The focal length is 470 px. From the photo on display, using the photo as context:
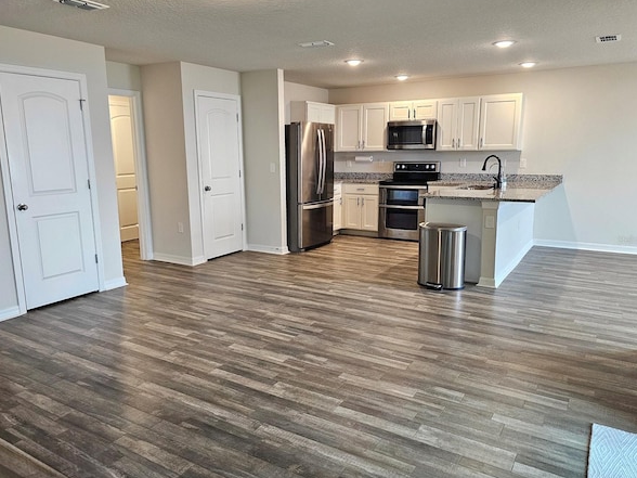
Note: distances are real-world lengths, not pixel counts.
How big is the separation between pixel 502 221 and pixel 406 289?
123 centimetres

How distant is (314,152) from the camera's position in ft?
21.8

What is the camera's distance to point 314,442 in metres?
2.34

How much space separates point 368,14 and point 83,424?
3.34 m

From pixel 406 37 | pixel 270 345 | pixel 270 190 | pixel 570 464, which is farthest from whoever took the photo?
pixel 270 190

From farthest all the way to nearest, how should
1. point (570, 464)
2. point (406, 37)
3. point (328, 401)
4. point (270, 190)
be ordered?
point (270, 190) > point (406, 37) > point (328, 401) > point (570, 464)

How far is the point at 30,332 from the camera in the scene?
3.78m

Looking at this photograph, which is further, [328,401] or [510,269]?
[510,269]

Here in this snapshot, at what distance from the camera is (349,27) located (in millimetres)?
3950

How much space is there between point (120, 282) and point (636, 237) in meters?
6.48

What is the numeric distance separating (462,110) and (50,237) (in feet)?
18.4

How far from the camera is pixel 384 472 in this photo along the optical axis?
2124 mm

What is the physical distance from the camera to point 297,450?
2283 mm

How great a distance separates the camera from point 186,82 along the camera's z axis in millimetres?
5652

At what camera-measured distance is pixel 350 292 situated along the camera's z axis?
4762 mm

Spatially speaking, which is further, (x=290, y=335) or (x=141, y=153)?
(x=141, y=153)

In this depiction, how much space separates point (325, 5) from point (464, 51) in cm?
230

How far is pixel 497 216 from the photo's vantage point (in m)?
4.71

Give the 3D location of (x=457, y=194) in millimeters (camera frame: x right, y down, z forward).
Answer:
(1475, -471, 4983)

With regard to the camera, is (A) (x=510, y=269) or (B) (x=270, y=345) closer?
(B) (x=270, y=345)

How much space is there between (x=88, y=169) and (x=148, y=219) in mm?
1665

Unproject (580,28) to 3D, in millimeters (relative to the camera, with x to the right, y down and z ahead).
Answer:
(2280, -1832, 4113)

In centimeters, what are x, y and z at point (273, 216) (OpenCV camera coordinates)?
(-63, -32, 656)
